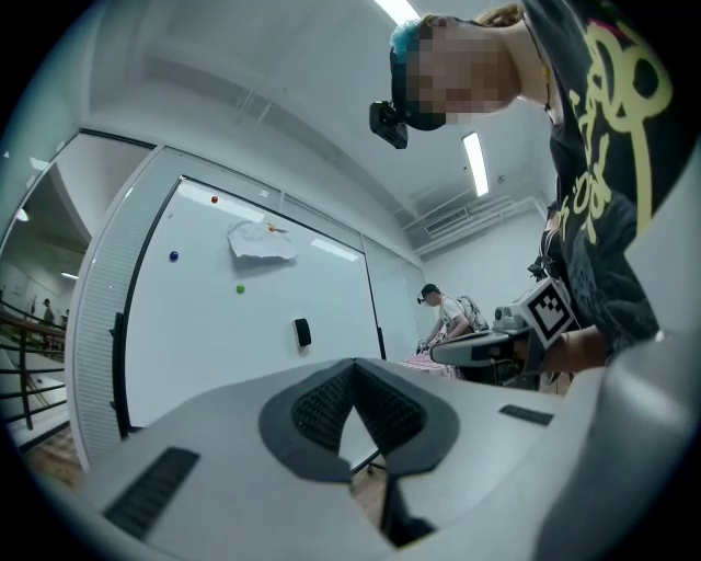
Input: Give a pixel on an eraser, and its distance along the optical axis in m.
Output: x=303, y=332, 0.63 meters
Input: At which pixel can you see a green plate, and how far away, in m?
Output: This image doesn't seem to have a green plate in it.
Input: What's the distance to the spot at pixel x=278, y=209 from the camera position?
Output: Looking through the camera, the spot at pixel x=278, y=209 is about 1.35 meters away.
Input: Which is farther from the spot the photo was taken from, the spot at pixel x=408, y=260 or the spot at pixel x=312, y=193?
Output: Of the spot at pixel x=408, y=260 and the spot at pixel x=312, y=193, the more distant from the viewpoint is the spot at pixel x=408, y=260.
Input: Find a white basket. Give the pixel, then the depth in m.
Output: No white basket in view, so I can't say.
